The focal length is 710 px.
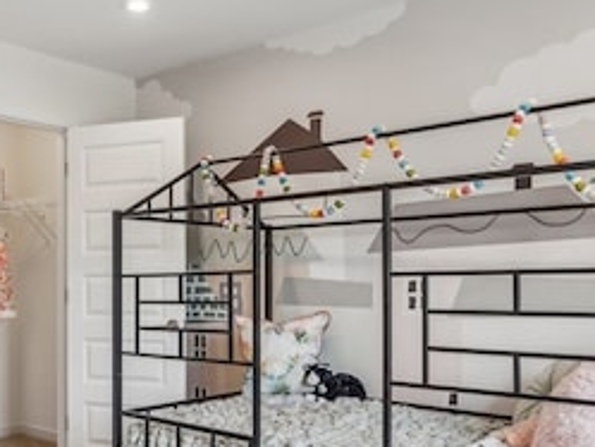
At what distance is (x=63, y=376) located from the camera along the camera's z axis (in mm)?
4021

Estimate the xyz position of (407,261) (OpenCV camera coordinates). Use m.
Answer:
(0.47, 0.18, 3.33)

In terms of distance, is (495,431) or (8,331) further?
(8,331)

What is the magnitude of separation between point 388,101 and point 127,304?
68.8 inches

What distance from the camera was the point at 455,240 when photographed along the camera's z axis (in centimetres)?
323

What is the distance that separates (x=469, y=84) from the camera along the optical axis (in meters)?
3.30

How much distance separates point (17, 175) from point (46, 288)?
0.88m

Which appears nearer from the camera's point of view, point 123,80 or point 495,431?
point 495,431

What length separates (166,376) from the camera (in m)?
3.89

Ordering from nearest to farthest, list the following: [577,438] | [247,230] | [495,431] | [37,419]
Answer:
[577,438]
[495,431]
[247,230]
[37,419]

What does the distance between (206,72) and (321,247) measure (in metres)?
1.32

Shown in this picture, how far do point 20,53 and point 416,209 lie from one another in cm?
225

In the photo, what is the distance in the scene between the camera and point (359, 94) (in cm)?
361

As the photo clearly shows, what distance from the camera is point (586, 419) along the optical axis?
6.99 ft

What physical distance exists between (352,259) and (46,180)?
2.53 metres

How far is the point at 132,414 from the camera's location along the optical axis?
2.82m

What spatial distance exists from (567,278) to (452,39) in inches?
45.0

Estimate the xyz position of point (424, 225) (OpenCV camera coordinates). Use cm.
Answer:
(53, 2, 332)

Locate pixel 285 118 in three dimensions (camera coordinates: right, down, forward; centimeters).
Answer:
(-9, -54, 386)

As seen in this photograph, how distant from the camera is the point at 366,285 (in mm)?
3479

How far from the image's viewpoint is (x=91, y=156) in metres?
4.04

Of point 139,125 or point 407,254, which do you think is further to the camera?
point 139,125

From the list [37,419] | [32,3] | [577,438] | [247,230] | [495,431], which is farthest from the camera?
[37,419]
